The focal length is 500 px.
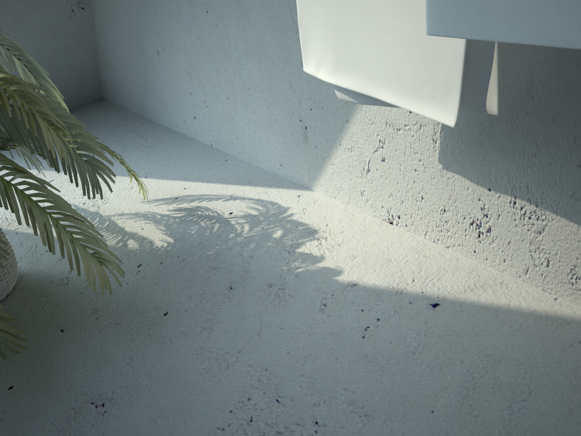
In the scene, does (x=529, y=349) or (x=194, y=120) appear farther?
(x=194, y=120)

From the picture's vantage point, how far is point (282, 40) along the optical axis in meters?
1.46

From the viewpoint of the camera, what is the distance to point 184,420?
1.03m

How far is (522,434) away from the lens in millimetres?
888

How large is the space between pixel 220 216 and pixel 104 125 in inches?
51.5

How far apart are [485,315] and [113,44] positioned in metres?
2.18

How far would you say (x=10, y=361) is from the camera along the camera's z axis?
4.15ft

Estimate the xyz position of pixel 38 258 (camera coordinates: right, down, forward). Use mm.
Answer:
(-824, 133, 1649)

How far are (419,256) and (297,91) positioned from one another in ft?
2.00

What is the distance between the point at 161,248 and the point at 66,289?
0.98 ft

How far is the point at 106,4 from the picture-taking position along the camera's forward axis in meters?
2.32

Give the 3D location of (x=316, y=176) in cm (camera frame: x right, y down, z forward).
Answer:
(9, -14, 166)

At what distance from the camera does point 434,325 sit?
1.13 m

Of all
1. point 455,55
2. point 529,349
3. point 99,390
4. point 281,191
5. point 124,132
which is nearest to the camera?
point 455,55

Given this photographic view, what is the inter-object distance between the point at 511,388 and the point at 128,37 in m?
2.12

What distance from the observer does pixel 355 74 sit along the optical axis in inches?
39.6

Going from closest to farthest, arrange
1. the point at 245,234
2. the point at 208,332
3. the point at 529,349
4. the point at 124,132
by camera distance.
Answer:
the point at 529,349, the point at 208,332, the point at 245,234, the point at 124,132

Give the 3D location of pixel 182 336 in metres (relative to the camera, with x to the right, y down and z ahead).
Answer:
(-0.27, 0.29, 1.24)

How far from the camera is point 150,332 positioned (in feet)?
4.15

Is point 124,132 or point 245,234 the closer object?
point 245,234

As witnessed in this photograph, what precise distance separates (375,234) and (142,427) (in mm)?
789

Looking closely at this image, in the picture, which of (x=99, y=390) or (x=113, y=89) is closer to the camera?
(x=99, y=390)

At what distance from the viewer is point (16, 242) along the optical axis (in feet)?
5.78
